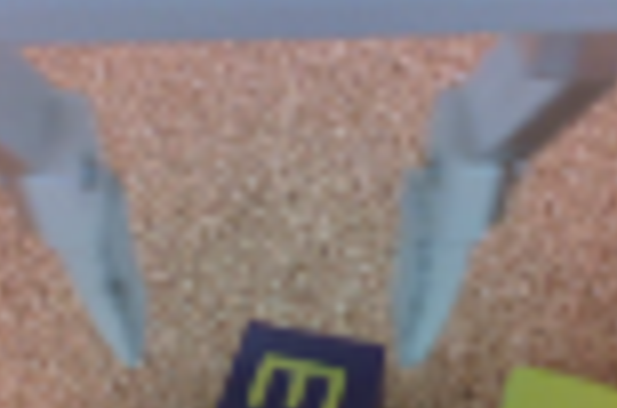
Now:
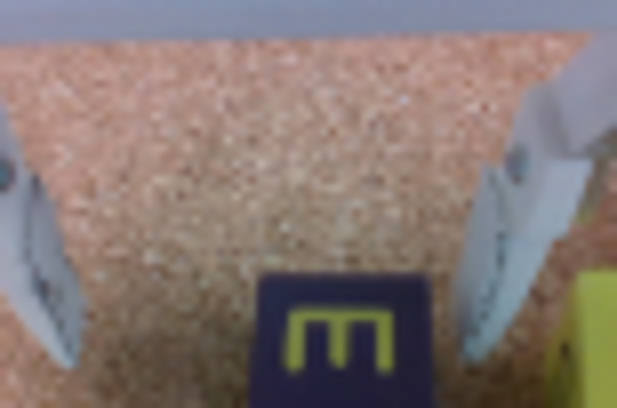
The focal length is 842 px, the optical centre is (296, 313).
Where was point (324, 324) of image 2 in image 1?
[288, 372]
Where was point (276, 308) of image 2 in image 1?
[254, 351]
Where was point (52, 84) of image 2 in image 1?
[140, 124]
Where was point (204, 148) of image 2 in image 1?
[251, 198]
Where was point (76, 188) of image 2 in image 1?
[140, 215]
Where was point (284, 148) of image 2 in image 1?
[317, 207]
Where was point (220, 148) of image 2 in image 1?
[264, 200]
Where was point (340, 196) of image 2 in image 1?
[355, 259]
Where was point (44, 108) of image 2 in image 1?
[129, 143]
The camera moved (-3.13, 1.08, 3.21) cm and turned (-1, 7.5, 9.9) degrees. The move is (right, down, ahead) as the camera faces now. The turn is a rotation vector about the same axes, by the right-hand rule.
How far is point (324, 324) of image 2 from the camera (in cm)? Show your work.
In image 1: (288, 372)
Lens distortion: small
Corrected for the turn = (288, 372) rotated by (1, -7.5, -9.9) degrees = (187, 368)
Shift in x = 187 - 324 = -137 px
Pixels from centre = 187 - 296 = -109 px
Depth = (focal length · move right - pixels from centre · move ahead) / shift = (842 · (-3.13) - (-109) · 3.21) / (-137) = (-2635.46 - (-349.89)) / (-137) = -2285.57 / (-137) = 16.7 cm
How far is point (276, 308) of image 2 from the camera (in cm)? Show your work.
In image 1: (254, 351)
Lens distortion: small
Corrected for the turn = (254, 351) rotated by (1, -7.5, -9.9) degrees = (149, 353)
Shift in x = 149 - 276 = -127 px
Pixels from centre = 149 - 296 = -147 px
Depth = (focal length · move right - pixels from centre · move ahead) / shift = (842 · (-3.13) - (-147) · 3.21) / (-127) = (-2635.46 - (-471.87)) / (-127) = -2163.59 / (-127) = 17.0 cm
